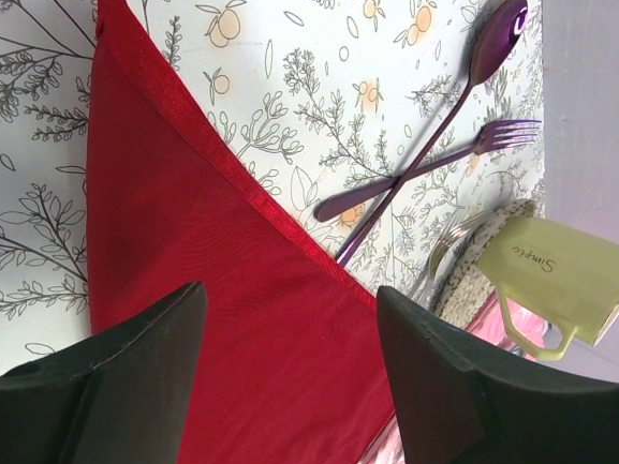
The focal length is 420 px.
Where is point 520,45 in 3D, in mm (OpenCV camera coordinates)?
(145, -128, 294)

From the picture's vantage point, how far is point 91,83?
0.13 metres

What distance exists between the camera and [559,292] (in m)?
0.34

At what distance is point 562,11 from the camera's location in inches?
12.30

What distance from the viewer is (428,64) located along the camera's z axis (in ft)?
0.77

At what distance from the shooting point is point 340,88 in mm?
198

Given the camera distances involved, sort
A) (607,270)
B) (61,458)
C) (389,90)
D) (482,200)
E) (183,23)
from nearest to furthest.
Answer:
(61,458), (183,23), (389,90), (607,270), (482,200)

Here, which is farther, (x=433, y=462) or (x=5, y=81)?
(x=5, y=81)

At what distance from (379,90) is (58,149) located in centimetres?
15.2

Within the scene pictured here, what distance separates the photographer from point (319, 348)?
0.28m

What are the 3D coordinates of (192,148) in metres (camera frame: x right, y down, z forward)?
(-0.044, -0.031, 0.156)

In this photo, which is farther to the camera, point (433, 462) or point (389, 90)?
point (389, 90)

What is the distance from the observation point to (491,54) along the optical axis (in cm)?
25.7

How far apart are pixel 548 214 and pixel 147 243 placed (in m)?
0.53

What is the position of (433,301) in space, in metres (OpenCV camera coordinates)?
(0.116, 0.065, 0.394)

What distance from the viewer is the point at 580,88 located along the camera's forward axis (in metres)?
0.36

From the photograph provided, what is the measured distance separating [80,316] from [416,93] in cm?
20.1

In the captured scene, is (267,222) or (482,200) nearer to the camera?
(267,222)

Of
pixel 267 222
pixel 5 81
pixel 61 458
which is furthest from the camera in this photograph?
pixel 267 222

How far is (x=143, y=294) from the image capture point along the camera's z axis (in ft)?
0.55

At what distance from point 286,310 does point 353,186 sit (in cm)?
7.9

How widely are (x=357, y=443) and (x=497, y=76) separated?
34.7 centimetres

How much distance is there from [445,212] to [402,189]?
74 millimetres
